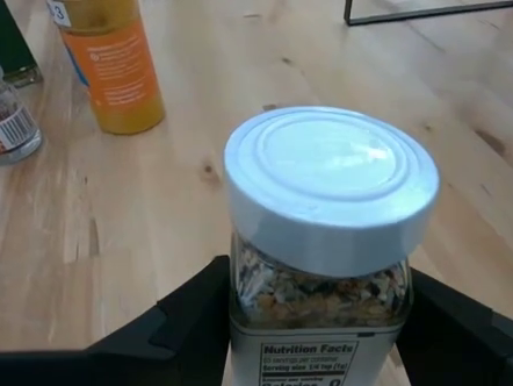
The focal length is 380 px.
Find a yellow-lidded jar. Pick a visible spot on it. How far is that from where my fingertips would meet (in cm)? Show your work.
Where the fingertips would meet: pixel (314, 276), depth ≈ 10.9 cm
Yellow-lidded jar: pixel (99, 23), depth ≈ 20.1 cm
Ahead = object depth − fingertip depth = 20.1 − 10.9 = 9.2 cm
Right of the fingertips ≈ -10.7 cm
Down from the fingertips ≈ -12.0 cm
Distance = √(ahead² + right² + down²) = √(9.2² + (-10.7)² + (-12.0)²) = 18.5 cm
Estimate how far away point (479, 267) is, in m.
0.191
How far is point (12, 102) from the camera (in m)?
0.225
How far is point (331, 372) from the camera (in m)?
0.092
